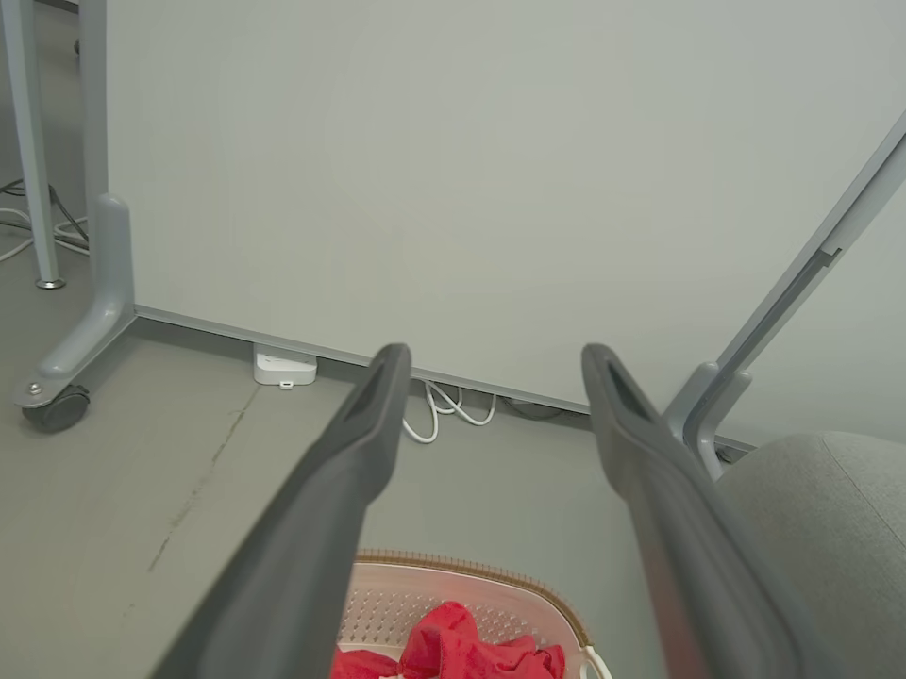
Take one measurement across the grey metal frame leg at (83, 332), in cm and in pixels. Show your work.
Physical size: about 24.2 cm
Edges: (54, 399), (130, 226)
Size in pixels = sqrt((130 - 54)^2 + (399 - 226)^2) = 189 px
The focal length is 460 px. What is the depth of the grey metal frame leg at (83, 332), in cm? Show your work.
Depth = focal length * physical size / size in pixels = 460 * 24.2 / 189 = 58.9 cm
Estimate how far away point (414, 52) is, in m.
0.532
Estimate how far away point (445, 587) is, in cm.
46.1
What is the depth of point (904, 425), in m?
1.016
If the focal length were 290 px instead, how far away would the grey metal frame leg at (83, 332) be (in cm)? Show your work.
Depth = focal length * physical size / size in pixels = 290 * 24.2 / 189 = 37.1 cm
